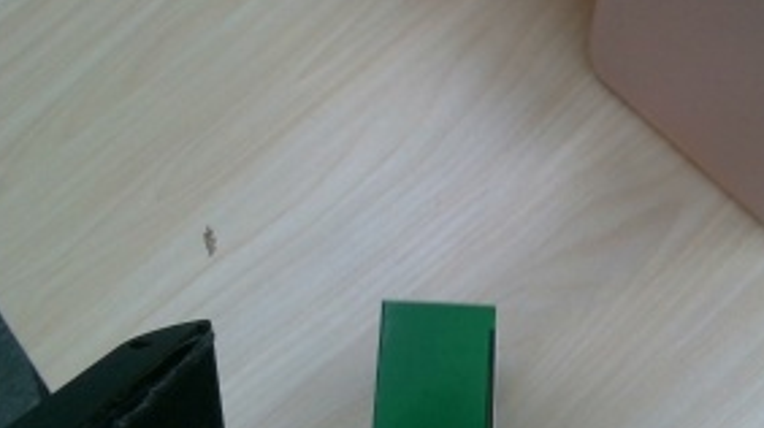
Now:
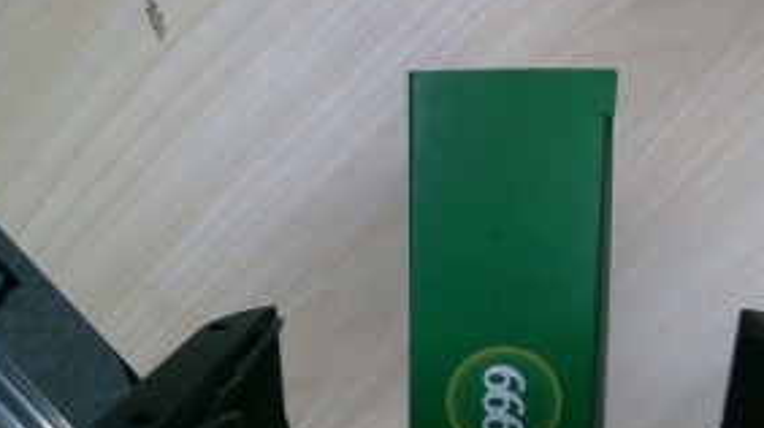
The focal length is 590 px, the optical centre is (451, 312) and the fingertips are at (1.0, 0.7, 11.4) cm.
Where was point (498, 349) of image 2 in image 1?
out of view
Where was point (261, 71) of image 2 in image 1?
[282, 283]
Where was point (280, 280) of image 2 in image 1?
out of view
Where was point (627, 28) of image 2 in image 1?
[553, 270]
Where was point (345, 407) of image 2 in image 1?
out of view
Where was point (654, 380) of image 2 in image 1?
out of view
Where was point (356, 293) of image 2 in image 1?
out of view
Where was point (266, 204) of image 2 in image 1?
[272, 381]
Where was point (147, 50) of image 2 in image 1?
[199, 262]
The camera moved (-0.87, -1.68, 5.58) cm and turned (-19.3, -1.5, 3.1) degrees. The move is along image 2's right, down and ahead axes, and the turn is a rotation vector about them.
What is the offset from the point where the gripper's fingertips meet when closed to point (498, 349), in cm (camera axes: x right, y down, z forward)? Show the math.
Match in image 1: out of view, so can't triangulate
Depth: about 8.4 cm
Right of the camera = (x - centre x) * depth / focal length = (498 - 451) * 8.4 / 590 = 0.7 cm
Down from the camera = (y - centre y) * depth / focal length = (349 - 312) * 8.4 / 590 = 0.5 cm
Offset = (right, down, depth) - fingertips = (0.7, 0.5, 8.4) - (1.0, 0.7, 11.4) = (-0.3, -0.2, -3.0) cm
Between the fingers? maybe
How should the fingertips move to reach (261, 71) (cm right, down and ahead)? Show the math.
Match in image 1: (282, 283)
Lens distortion: small
Without the rotation = (282, 283) rotated by (19.3, 1.5, -3.1) degrees = (280, 83)
Parallax in x = 280 - 261 = 19 px
Pixels from centre = 280 - 451 = -171 px
Depth = (focal length * move right - pixels from centre * move ahead) / parallax = (590 * (-0.87) - (-171) * 5.58) / 19 = (-513.3 - (-954.18)) / 19 = 440.88 / 19 = 23.2 cm
Right of the camera = (x - centre x) * depth / focal length = (261 - 451) * 23.2 / 590 = -7.5 cm
Down from the camera = (y - centre y) * depth / focal length = (71 - 312) * 23.2 / 590 = -9.5 cm
Offset = (right, down, depth) - fingertips = (-7.5, -9.5, 23.2) - (1.0, 0.7, 11.4) = (-8.5, -10.2, 11.8) cm
Between the fingers? no
